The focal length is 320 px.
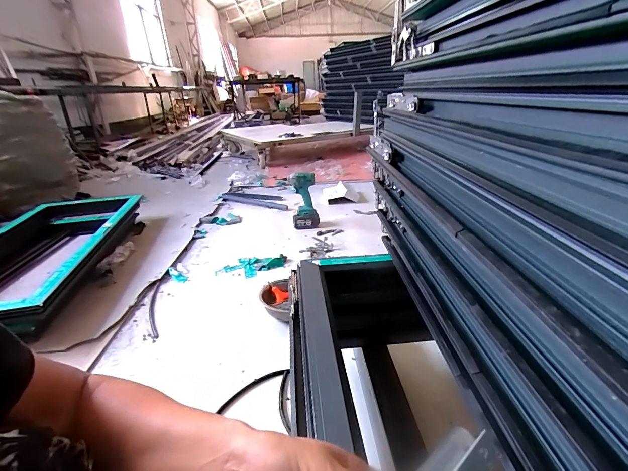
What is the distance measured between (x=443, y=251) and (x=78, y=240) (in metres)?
1.776

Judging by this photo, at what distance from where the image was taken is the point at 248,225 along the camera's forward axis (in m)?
1.614

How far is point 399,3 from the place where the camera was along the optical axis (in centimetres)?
49.8

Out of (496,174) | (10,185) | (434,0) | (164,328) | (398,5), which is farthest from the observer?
(10,185)

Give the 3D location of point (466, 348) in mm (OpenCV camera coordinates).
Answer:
(145, 107, 302)

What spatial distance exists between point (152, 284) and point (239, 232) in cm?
50.8

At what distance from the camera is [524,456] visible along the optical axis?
21.1cm

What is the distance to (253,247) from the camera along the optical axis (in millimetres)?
1344

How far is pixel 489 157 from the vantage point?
237 millimetres

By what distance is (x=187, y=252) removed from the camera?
4.410 feet

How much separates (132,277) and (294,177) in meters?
0.750

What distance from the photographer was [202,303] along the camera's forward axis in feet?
3.333

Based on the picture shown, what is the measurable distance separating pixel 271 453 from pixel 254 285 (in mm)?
908

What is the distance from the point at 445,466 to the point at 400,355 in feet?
1.870

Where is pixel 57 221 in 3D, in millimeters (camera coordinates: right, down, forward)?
(-1300, -73, 1615)

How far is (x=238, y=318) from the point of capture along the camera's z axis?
3.128 feet

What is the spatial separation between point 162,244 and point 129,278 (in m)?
0.278

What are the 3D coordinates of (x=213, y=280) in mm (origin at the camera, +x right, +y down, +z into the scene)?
(-358, 161, 1138)

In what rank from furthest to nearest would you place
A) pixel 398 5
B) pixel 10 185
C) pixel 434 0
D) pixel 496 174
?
pixel 10 185
pixel 398 5
pixel 434 0
pixel 496 174

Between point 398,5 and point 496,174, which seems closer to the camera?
point 496,174

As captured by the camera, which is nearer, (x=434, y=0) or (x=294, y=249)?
(x=434, y=0)

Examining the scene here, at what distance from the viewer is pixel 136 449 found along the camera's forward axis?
0.798ft

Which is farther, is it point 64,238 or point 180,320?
point 64,238
